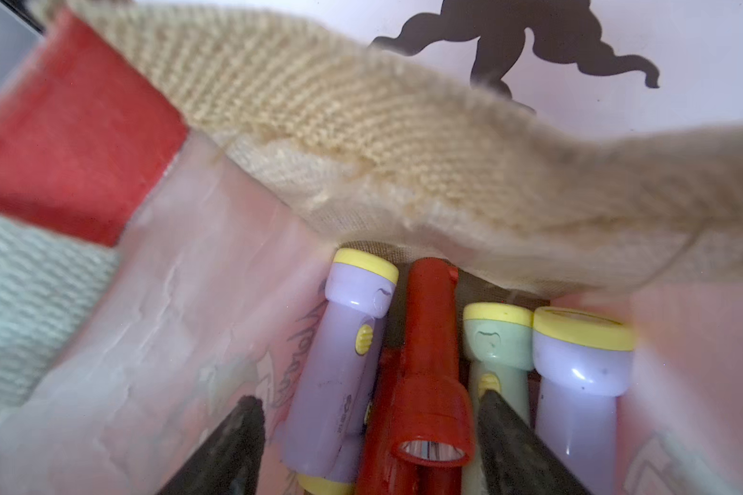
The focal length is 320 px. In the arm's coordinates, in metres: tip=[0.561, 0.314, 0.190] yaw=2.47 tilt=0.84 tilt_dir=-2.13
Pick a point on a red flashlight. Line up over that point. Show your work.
Red flashlight: pixel (434, 415)
Going straight down, the gripper lands at: (390, 391)
Error right in the picture ≈ 0.022 m
Error up in the picture ≈ -0.008 m
Picture right, in the arm's axes = (cos(yaw), sin(yaw)) = (cos(2.47), sin(2.47)) = (-0.783, 0.622)
Picture up, in the arm's axes = (-sin(yaw), cos(yaw)) = (-0.622, -0.783)
Move = error right × picture right + error up × picture up = 0.022 × (-0.783, 0.622) + (-0.008) × (-0.622, -0.783) = (-0.012, 0.020) m
New position = tip + move = (0.561, 0.314) + (-0.012, 0.020) = (0.549, 0.334) m
Distance to move = √((-0.012)² + 0.020²) = 0.023 m
Lined up already (within 0.02 m)? 0.023 ≥ 0.02, so no
